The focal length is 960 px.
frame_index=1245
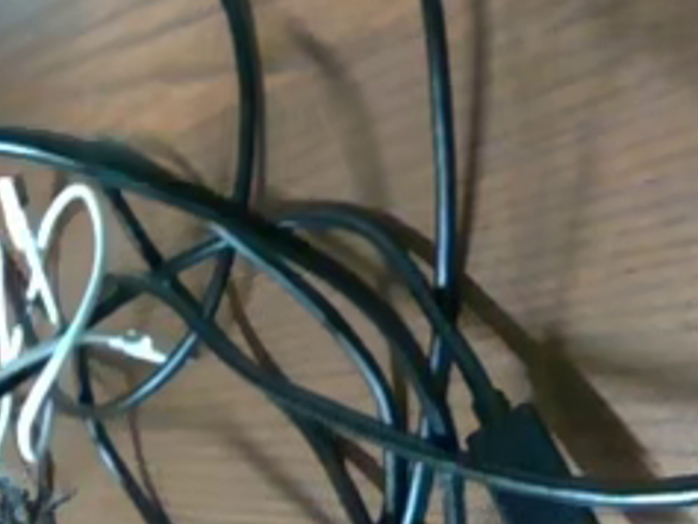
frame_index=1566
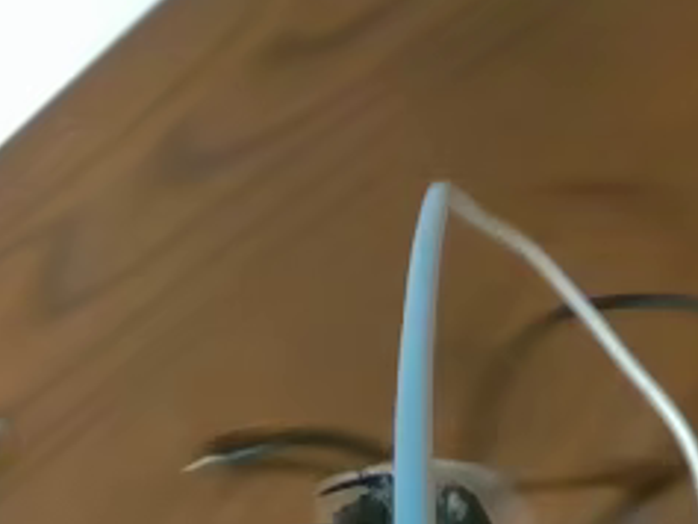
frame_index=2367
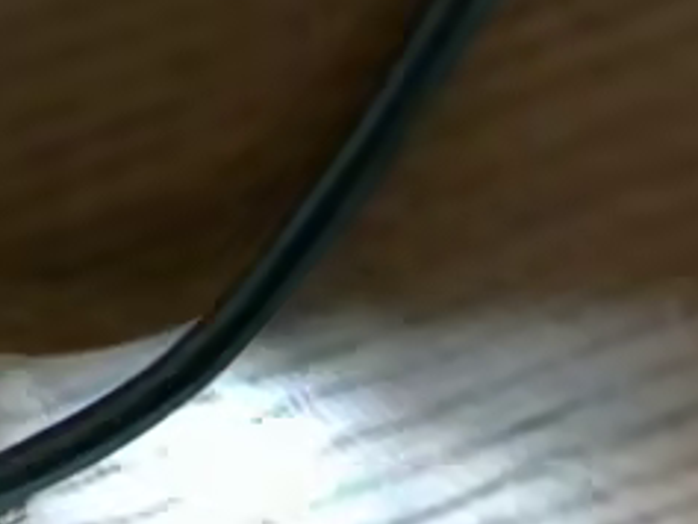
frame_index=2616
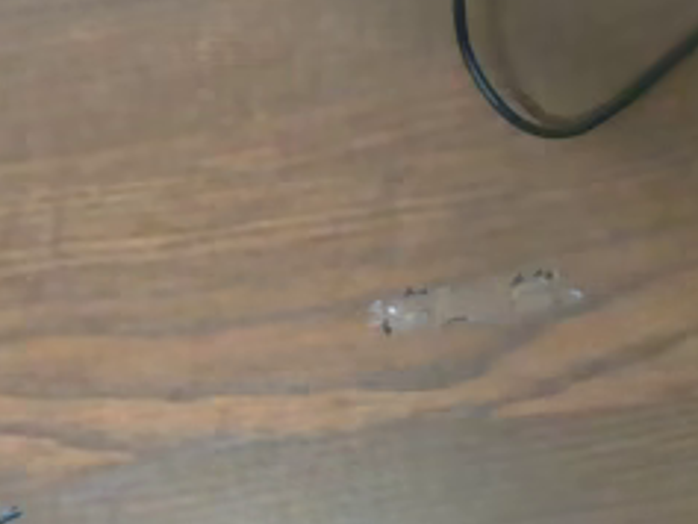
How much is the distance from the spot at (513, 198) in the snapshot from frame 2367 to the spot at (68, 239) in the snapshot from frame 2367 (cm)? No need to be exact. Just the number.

4

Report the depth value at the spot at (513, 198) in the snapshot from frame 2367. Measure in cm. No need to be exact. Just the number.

9

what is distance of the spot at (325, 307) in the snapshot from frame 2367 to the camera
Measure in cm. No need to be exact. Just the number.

9

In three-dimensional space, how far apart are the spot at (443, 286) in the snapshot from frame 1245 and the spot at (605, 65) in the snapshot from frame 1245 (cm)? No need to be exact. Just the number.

6

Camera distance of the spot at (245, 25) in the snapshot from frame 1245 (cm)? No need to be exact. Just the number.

26

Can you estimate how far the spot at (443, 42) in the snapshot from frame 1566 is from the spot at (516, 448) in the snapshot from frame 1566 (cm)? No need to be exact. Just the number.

19

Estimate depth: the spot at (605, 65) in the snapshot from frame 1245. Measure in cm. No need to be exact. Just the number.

18

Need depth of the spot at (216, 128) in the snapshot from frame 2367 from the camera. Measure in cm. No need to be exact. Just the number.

9

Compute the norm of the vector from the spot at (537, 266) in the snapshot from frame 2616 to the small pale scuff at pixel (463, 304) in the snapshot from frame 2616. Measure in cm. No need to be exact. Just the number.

3

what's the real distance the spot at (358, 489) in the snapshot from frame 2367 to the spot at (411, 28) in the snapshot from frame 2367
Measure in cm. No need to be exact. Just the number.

5

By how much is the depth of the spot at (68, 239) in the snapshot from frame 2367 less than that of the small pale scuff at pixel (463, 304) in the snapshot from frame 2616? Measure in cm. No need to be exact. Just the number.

28

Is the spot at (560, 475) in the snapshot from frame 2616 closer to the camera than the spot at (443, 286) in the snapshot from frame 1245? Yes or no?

no

